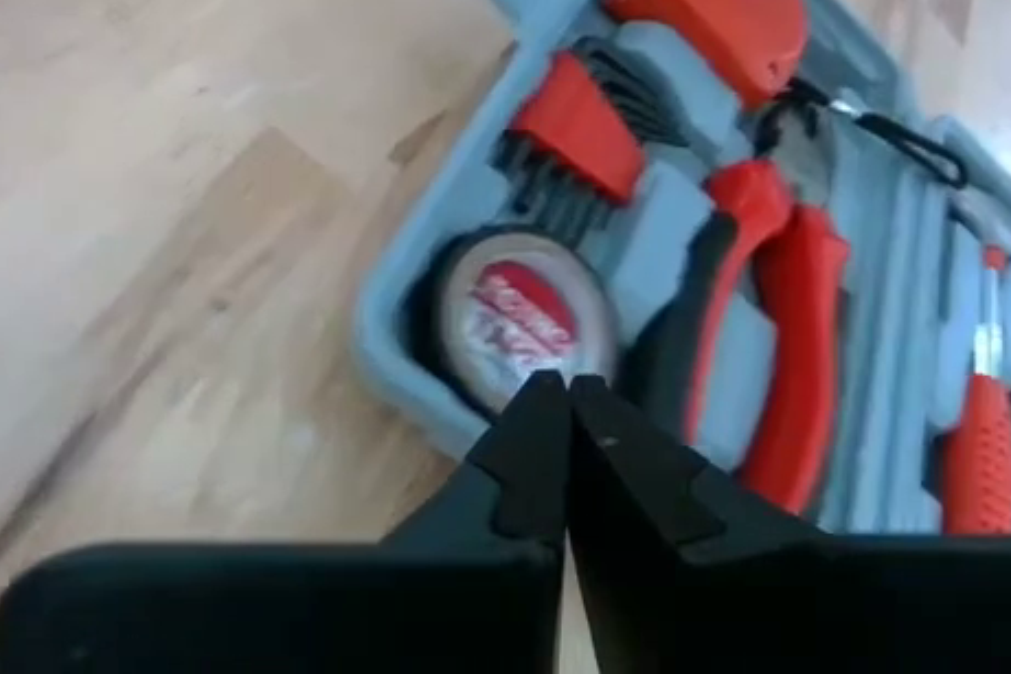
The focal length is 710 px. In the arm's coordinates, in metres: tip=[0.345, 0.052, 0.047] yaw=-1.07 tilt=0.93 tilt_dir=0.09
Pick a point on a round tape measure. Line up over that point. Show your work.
Round tape measure: pixel (516, 315)
Where the gripper would land: (450, 468)
Offset right in the image ≈ 0.006 m
Offset up in the image ≈ 0.029 m
Image right, in the arm's axes = (cos(yaw), sin(yaw)) = (cos(-1.07), sin(-1.07)) = (0.480, -0.877)
Image up, in the arm's axes = (-sin(yaw), cos(yaw)) = (0.877, 0.480)
Move = offset right × image right + offset up × image up = 0.006 × (0.480, -0.877) + 0.029 × (0.877, 0.480) = (0.028, 0.009) m
New position = tip + move = (0.345, 0.052) + (0.028, 0.009) = (0.373, 0.061) m
Distance to move = √(0.028² + 0.009²) = 0.029 m
Lined up to begin with (within 0.02 m)? 0.029 ≥ 0.02, so no
